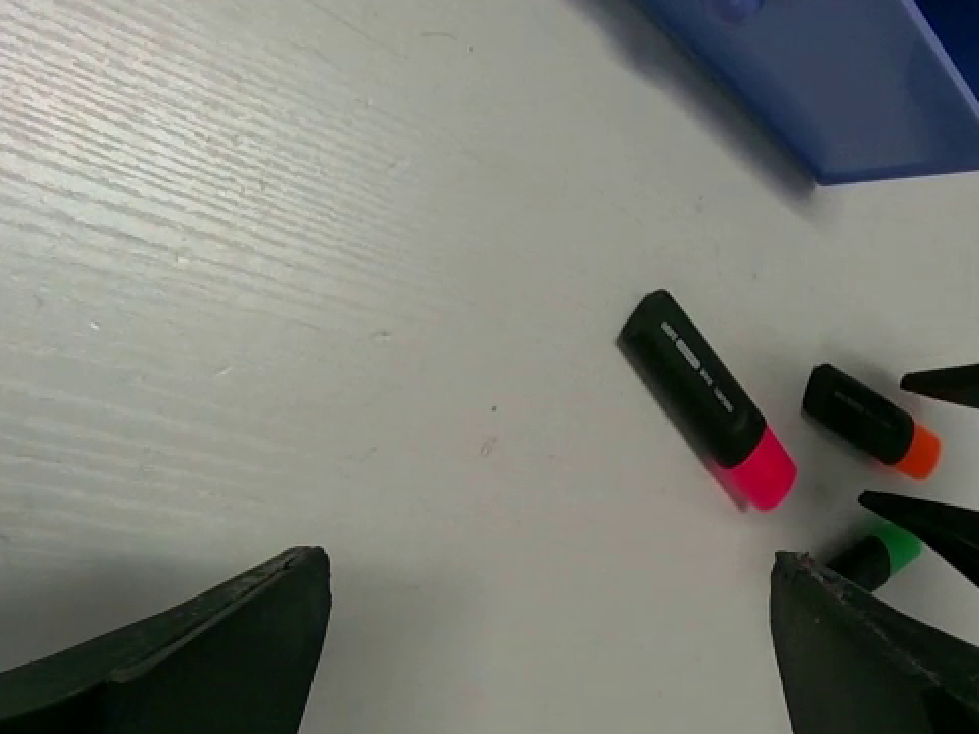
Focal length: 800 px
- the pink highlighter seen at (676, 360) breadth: 2.6 centimeters.
